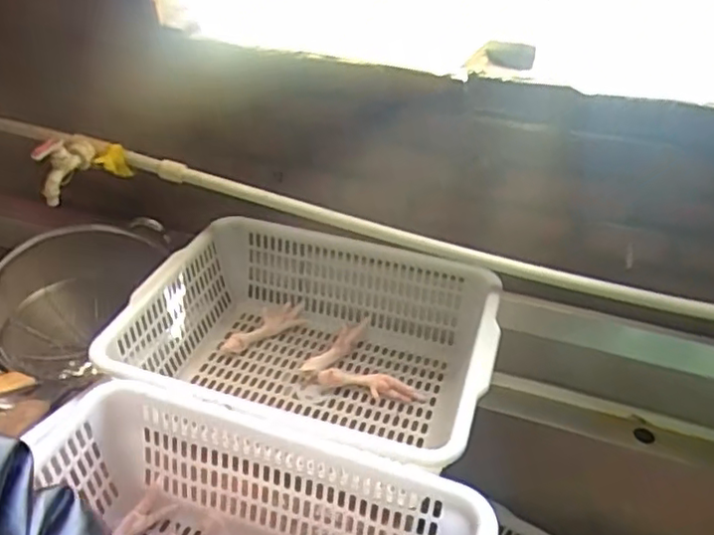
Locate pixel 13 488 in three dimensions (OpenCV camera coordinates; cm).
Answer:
(-18.6, 12.0, 34.8)

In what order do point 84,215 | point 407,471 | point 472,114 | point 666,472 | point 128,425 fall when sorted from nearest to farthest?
point 407,471 → point 128,425 → point 472,114 → point 666,472 → point 84,215

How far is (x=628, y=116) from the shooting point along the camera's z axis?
82.8cm

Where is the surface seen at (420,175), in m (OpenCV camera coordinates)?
(0.101, -0.147, 1.029)

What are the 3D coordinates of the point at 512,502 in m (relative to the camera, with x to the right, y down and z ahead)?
(0.264, 0.399, 1.090)

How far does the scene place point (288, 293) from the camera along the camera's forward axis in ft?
3.777

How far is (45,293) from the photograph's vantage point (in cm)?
112.6

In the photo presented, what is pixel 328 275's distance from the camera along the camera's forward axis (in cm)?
112.4

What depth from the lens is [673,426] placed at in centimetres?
97.3

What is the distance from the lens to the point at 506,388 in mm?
1035

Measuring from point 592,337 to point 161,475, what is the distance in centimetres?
66.1

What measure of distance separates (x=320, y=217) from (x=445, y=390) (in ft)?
1.110

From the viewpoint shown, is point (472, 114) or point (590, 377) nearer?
point (472, 114)

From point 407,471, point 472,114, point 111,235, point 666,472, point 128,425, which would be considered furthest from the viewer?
point 111,235

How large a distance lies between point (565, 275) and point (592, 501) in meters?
0.398

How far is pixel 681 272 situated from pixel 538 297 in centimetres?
20.0

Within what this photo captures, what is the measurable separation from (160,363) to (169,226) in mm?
318

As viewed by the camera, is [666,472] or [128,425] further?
[666,472]

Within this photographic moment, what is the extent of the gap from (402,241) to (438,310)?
13.6cm

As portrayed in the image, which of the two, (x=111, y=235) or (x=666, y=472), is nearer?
(x=666, y=472)

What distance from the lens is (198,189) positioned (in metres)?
1.086

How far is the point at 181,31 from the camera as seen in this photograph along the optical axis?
104.2 cm

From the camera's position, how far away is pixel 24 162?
48.56 inches
